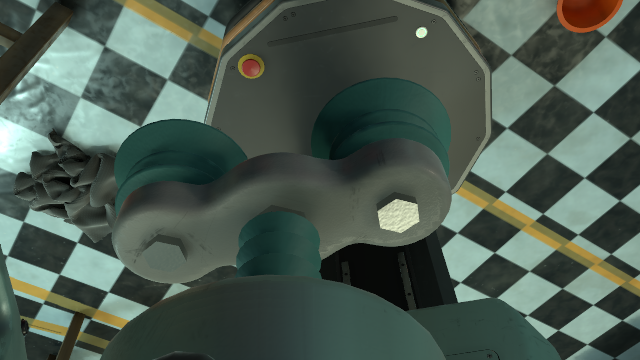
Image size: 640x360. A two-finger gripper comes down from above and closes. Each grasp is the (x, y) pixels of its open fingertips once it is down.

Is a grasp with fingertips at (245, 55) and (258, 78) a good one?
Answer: Yes

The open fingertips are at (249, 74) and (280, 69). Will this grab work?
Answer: No

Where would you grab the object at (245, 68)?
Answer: [[235, 69], [266, 64]]

